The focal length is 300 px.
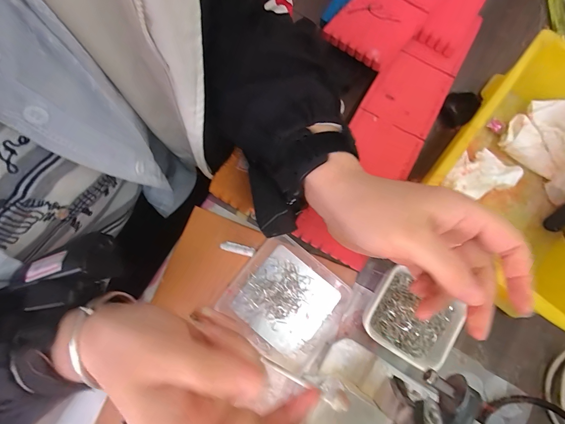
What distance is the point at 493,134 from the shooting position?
0.353m

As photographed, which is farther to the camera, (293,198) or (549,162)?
(549,162)

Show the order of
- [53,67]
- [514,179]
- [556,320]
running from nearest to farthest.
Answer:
[53,67]
[556,320]
[514,179]

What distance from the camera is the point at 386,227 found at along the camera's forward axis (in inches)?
7.50

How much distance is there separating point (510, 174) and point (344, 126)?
7.88 inches

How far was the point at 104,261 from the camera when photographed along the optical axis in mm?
211

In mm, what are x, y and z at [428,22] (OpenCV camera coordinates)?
(168, -218, 349)

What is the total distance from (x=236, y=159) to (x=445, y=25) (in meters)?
0.286

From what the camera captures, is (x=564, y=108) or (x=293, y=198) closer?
(x=293, y=198)

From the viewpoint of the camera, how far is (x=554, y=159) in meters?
0.338

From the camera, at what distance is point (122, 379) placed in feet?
0.512

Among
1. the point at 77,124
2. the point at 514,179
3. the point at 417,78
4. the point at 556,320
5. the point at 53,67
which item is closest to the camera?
the point at 53,67

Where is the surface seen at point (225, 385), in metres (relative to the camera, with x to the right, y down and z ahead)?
(-0.029, 0.088, 0.154)

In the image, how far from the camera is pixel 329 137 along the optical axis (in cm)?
23.7

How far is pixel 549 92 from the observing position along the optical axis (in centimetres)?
34.2

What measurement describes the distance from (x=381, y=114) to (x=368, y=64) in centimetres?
5.5

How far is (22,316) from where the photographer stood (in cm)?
19.7

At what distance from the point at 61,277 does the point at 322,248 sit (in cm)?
21.4

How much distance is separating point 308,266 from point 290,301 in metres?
0.040

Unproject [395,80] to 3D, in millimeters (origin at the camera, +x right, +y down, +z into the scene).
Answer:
(129, -150, 347)

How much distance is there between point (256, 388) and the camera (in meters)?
0.153

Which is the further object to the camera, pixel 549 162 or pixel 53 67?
pixel 549 162

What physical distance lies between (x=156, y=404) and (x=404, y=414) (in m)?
0.155
